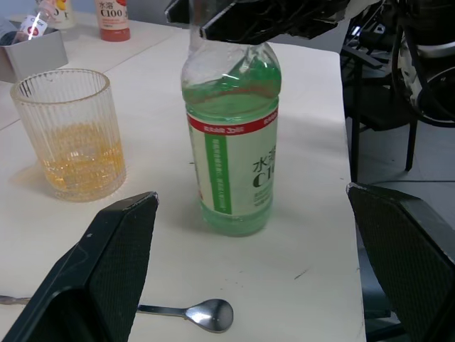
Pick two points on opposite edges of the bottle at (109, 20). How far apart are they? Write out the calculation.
True size ≈ 5.7 cm
Opposite edges: (98, 22), (127, 18)
Apparent size = sqrt((127 - 98)^2 + (22 - 18)^2) = 29 px
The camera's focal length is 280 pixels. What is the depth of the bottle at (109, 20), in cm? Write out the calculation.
Depth = focal length * true size / apparent size = 280 * 5.7 / 29 = 55.0 cm
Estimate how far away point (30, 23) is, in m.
0.408
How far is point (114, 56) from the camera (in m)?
0.512
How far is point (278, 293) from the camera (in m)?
0.191
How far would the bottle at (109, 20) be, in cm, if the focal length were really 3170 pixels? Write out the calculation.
Depth = focal length * true size / apparent size = 3170 * 5.7 / 29 = 623.1 cm
